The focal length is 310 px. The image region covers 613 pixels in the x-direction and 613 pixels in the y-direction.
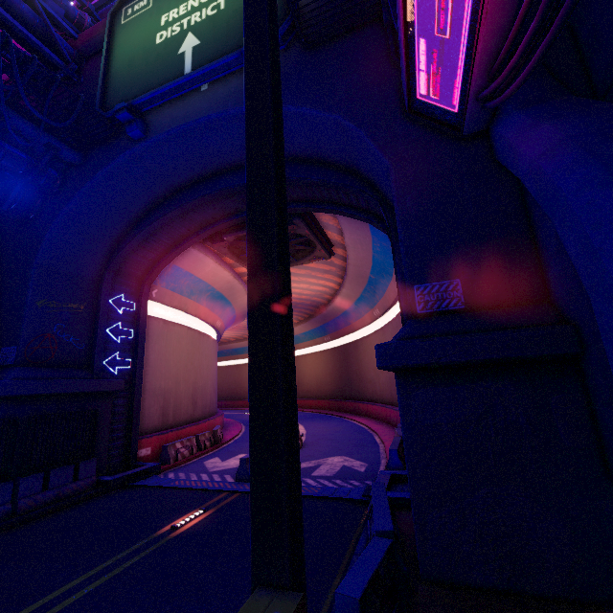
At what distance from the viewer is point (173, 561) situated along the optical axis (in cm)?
648

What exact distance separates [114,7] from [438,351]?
17.2 meters

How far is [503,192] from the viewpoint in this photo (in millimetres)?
6320

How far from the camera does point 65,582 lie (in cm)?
598

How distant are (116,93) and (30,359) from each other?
1005 centimetres

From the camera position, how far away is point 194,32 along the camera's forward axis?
10047mm

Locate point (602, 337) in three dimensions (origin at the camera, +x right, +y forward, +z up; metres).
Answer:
(3.53, 3.65, -0.37)

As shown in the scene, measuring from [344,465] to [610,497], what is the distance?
9.84 metres

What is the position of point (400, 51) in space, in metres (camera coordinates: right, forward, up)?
(1.99, 6.48, 5.39)

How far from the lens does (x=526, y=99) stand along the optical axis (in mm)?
6082

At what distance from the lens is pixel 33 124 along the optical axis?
10.4 m

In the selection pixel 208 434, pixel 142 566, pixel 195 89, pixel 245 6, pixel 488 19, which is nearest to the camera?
pixel 245 6

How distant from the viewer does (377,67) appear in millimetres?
8047

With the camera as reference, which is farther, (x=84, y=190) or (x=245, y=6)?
(x=84, y=190)

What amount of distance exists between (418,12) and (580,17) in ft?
12.8

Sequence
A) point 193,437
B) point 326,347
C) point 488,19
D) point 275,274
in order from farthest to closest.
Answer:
point 326,347 > point 193,437 > point 488,19 > point 275,274

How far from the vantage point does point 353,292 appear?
25.7 m

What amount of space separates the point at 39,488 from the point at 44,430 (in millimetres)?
1738

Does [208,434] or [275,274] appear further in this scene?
[208,434]

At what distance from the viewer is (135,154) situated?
1125 cm

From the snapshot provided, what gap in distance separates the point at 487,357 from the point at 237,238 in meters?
14.7

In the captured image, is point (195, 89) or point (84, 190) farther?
point (84, 190)

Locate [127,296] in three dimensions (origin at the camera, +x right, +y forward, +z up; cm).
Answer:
(-891, 1528, 50)
